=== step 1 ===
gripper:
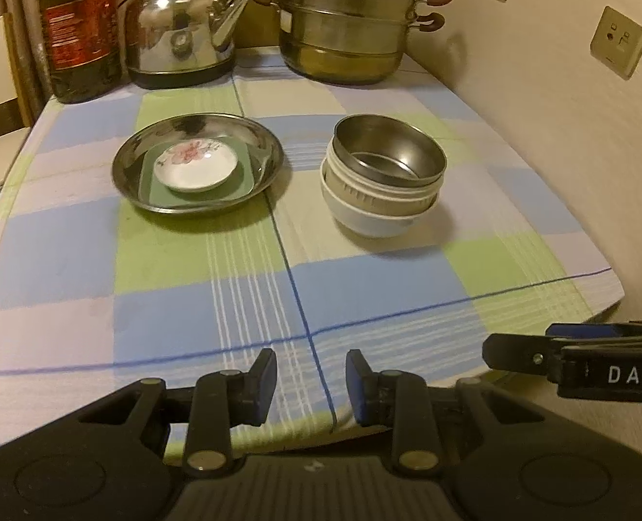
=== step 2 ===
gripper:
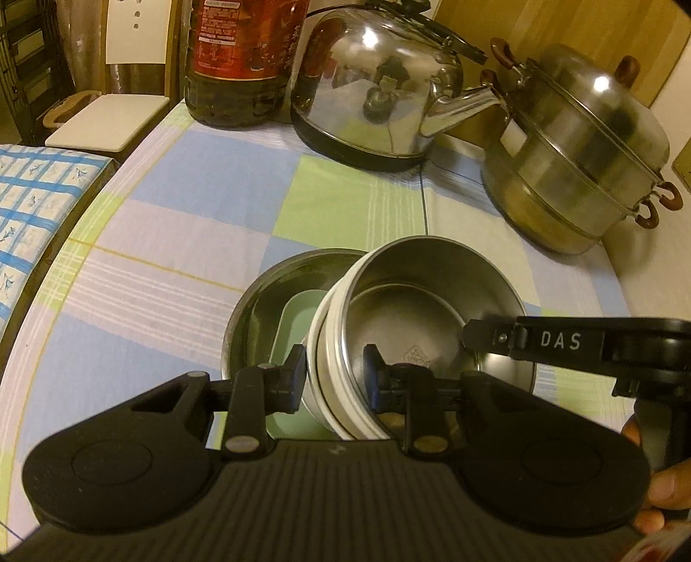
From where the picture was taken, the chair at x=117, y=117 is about 851 millimeters away.
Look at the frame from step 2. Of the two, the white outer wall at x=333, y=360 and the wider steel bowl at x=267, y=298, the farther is the wider steel bowl.
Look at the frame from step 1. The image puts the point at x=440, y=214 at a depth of 436 millimeters.
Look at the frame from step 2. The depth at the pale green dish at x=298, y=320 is 264 millimeters.
